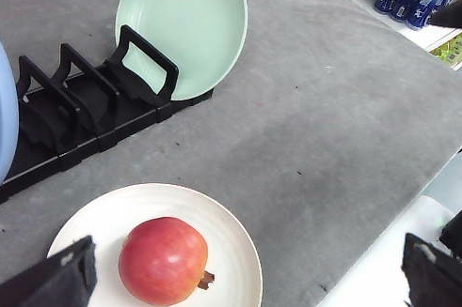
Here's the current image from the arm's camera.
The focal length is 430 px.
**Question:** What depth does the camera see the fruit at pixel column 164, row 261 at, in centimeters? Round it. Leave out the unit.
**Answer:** 38

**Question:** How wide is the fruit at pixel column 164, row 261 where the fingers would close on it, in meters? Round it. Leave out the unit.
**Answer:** 0.08

